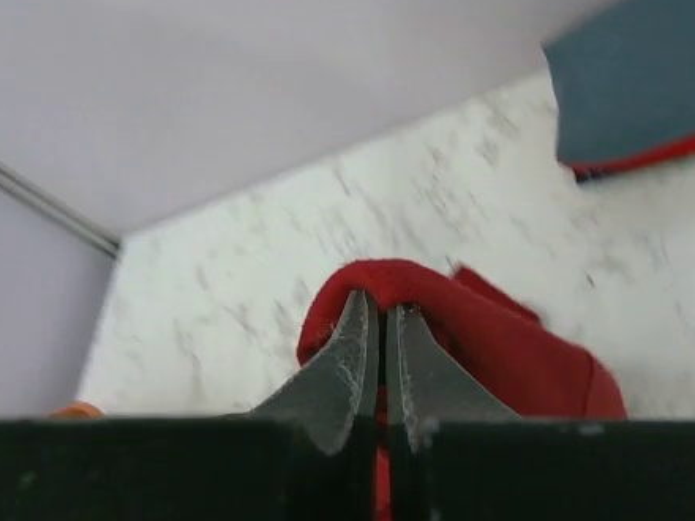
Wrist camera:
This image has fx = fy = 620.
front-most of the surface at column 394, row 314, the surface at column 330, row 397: the surface at column 330, row 397
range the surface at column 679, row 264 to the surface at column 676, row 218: 55 mm
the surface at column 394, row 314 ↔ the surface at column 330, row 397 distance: 42 mm
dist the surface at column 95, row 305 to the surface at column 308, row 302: 523 mm
